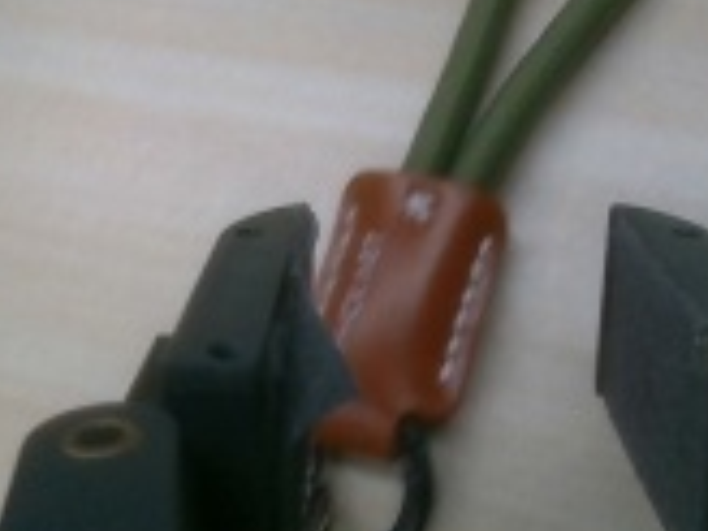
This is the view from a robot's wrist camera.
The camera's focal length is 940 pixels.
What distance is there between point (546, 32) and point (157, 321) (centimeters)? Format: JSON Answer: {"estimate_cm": 7.9}
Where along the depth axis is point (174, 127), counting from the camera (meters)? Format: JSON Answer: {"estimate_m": 0.164}
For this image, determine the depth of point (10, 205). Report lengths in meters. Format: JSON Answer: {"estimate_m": 0.169}
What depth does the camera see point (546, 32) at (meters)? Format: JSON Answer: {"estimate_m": 0.146}
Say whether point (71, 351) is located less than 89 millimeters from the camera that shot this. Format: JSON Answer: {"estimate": false}
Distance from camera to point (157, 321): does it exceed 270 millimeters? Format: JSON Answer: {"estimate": false}
